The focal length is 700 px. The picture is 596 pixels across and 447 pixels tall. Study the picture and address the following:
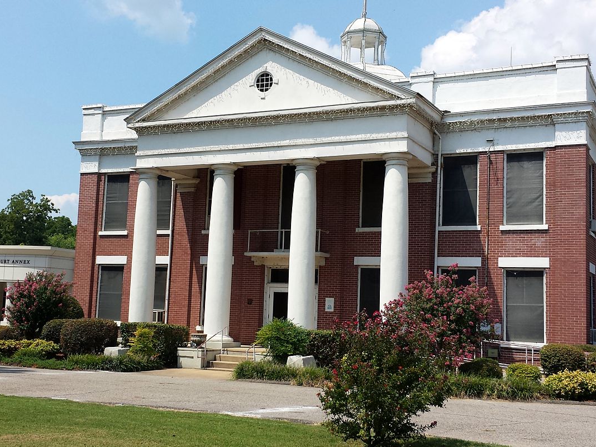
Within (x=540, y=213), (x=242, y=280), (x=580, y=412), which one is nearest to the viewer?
(x=580, y=412)

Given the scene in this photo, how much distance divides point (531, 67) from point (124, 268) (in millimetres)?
17988

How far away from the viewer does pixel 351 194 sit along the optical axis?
2602cm

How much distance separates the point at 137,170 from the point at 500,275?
13.8 metres

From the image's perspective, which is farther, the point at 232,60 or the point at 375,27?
the point at 375,27

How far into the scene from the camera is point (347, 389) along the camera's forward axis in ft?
33.1

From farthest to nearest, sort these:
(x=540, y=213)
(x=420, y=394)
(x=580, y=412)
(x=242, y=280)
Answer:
(x=242, y=280), (x=540, y=213), (x=580, y=412), (x=420, y=394)

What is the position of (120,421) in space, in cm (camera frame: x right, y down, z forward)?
(-297, 330, 1180)

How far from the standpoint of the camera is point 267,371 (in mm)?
20497

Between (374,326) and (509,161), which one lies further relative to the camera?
(509,161)

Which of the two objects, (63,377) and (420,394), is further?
(63,377)

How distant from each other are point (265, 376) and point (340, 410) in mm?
10662

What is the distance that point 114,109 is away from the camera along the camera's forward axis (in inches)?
1202

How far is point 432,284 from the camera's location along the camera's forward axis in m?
21.3

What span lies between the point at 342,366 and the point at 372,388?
715 millimetres

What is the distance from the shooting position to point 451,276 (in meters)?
21.7

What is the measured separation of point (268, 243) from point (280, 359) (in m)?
6.68

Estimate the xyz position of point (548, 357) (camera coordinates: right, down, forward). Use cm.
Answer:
(680, 363, 1904)

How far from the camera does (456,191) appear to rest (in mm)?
24496

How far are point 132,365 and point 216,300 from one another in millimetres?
3718

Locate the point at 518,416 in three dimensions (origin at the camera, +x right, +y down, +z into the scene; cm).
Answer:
(451, 395, 1434)

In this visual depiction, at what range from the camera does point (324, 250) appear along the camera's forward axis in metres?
26.0

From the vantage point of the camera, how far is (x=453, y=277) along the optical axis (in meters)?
21.0
